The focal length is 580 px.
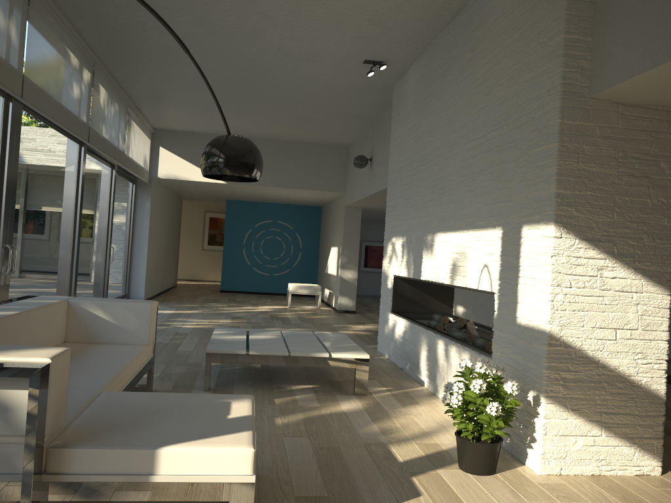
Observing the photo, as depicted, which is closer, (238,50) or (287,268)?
(238,50)

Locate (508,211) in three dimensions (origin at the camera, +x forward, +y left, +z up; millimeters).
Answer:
(3500, -1044, 198)

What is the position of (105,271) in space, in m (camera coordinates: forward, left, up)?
(8.07, 3.20, -0.38)

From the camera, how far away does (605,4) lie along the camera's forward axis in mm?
2923

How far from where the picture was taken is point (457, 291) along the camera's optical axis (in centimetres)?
1005

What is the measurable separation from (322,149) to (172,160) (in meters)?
2.68

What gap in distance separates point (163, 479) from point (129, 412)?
473 millimetres

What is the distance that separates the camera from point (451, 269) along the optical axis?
14.5ft

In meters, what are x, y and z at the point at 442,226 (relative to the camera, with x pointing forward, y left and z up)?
(4.69, -0.86, 0.14)

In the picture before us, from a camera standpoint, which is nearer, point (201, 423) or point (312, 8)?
point (201, 423)

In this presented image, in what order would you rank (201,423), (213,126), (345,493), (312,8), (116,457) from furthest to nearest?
1. (213,126)
2. (312,8)
3. (345,493)
4. (201,423)
5. (116,457)

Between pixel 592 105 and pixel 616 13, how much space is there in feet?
1.47

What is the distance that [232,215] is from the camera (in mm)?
13733

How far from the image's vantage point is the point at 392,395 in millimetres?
4462

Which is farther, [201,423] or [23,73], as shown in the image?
[23,73]

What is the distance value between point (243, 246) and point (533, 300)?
36.5ft

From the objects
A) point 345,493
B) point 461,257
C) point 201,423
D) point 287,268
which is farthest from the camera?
point 287,268

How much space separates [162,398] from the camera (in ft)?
8.42

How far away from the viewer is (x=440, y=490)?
268 centimetres

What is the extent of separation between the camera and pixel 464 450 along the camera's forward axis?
292 cm

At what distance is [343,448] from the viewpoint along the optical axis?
10.4 feet

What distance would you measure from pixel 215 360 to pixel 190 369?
83cm

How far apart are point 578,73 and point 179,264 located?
15.5 meters
